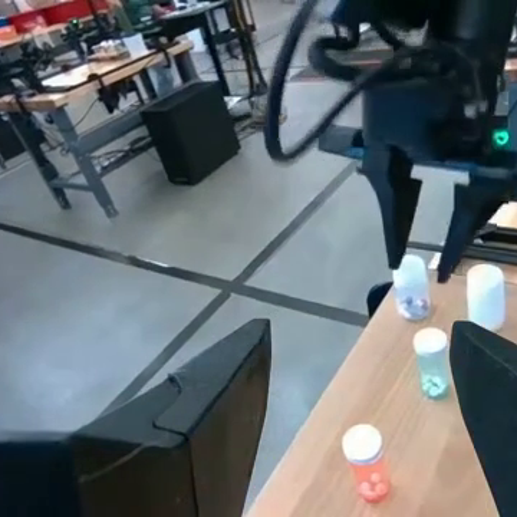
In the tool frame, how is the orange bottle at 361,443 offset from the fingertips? 1.2 cm to the right, 16.3 cm down, 15.3 cm forward.
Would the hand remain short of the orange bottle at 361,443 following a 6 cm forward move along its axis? Yes.
